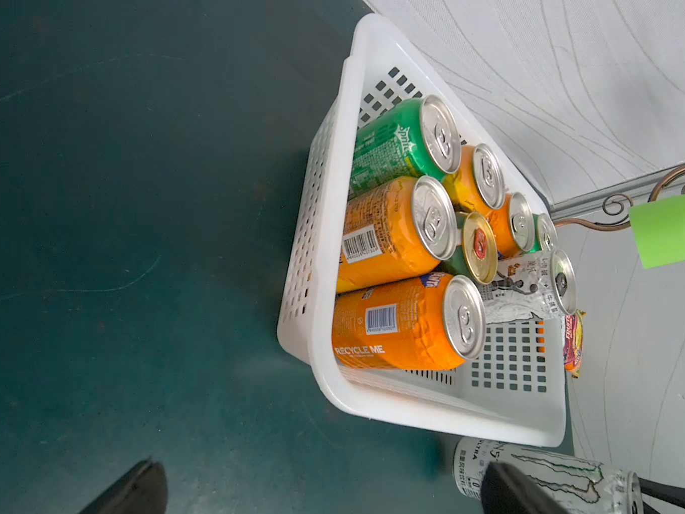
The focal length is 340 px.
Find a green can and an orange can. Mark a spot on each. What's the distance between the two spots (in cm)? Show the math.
Green can: at (408, 143), depth ≈ 23.2 cm
Orange can: at (408, 324), depth ≈ 22.4 cm
Gap across the image ≈ 11.6 cm
Depth gap = 23.2 − 22.4 = 0.8 cm
Total distance = √(gap across the image² + depth gap²) = √(11.6² + 0.8²) = 11.6 cm
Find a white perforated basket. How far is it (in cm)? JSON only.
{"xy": [498, 397], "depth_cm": 38.8}
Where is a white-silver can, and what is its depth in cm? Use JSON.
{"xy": [595, 490], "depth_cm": 26.9}
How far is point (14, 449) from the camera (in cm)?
16.7
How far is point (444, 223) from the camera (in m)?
0.230
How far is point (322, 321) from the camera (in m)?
0.171
